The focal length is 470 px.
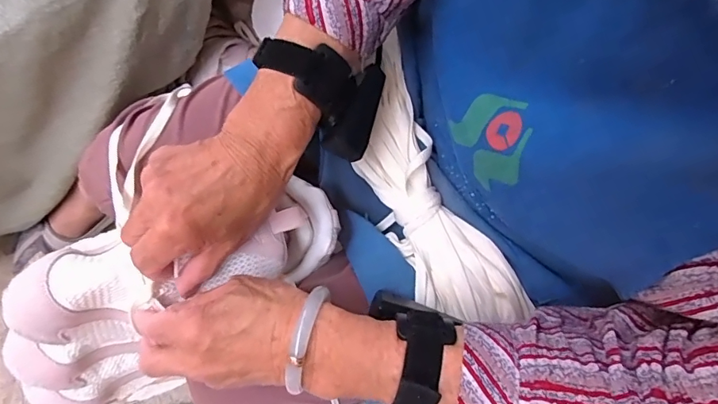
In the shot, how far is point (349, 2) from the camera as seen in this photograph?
0.295 metres

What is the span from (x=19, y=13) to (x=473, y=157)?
50.6 centimetres

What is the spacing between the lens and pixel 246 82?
15.54 inches

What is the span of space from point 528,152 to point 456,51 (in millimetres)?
104

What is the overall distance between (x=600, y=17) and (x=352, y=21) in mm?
147

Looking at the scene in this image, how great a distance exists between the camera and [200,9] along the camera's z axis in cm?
55.9

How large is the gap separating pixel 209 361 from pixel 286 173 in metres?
0.125

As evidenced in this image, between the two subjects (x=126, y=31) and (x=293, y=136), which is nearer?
(x=293, y=136)

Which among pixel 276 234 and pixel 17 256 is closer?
pixel 276 234

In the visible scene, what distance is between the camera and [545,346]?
0.270 m

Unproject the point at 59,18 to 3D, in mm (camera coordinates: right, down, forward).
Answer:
(-327, -201, 519)

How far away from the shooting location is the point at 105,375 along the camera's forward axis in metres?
0.374

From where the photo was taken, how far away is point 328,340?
27.1 centimetres

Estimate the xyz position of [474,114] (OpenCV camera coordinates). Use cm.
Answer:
(7.7, -5.8, 31.0)

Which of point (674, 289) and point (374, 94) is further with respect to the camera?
point (374, 94)

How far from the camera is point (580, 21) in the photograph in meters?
0.224

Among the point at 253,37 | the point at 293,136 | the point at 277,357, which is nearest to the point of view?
the point at 277,357

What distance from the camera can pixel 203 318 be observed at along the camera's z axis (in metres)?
0.277

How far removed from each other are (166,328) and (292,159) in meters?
0.130

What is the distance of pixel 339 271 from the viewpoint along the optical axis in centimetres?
38.9

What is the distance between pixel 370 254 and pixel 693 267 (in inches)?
9.05

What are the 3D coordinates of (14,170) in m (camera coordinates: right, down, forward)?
(-0.456, -0.042, 0.629)

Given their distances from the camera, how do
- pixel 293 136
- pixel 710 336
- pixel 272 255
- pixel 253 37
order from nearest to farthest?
pixel 710 336 → pixel 293 136 → pixel 272 255 → pixel 253 37
